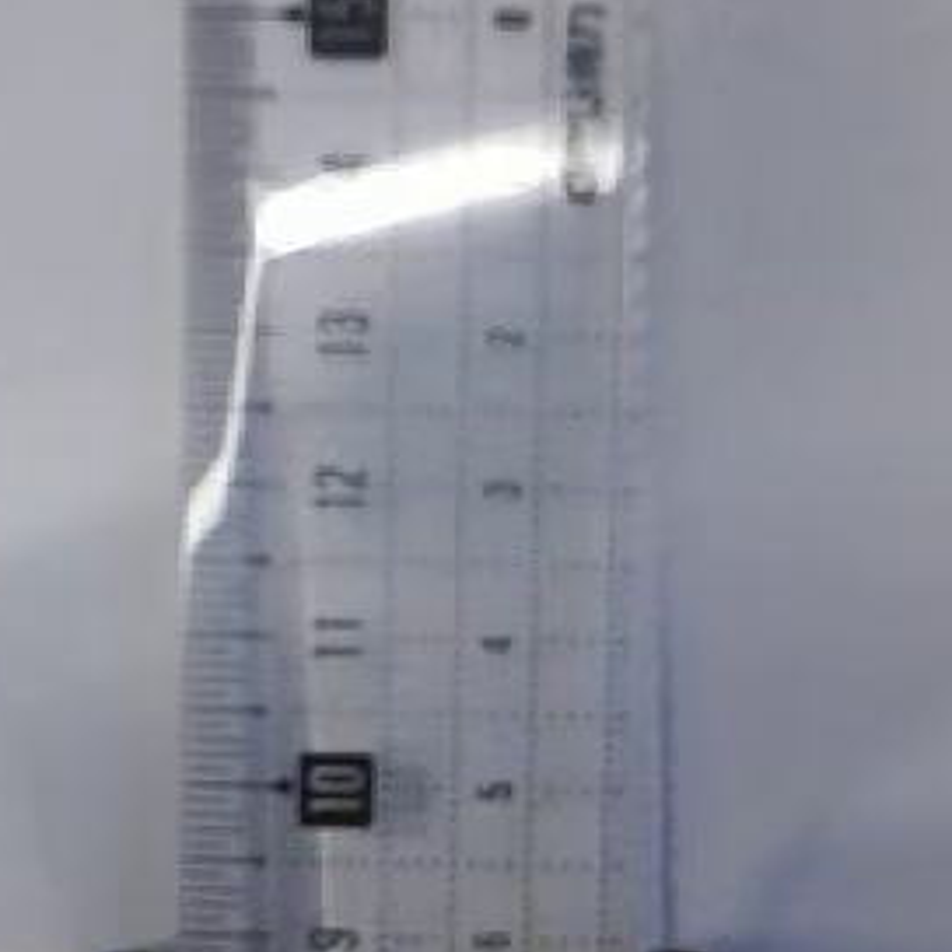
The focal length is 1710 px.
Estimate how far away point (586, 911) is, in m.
0.116
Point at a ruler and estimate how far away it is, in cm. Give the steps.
Pixel: (418, 677)
Opposite edges: (183, 737), (656, 745)
Apparent span = √((656 − 183)² + (745 − 737)²) = 473 px
Physical span ≈ 3.2 cm
Depth = focal length × physical span / apparent span = 1710 × 3.2 / 473 = 11.6 cm
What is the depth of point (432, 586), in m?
0.113
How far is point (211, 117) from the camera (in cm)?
11.2
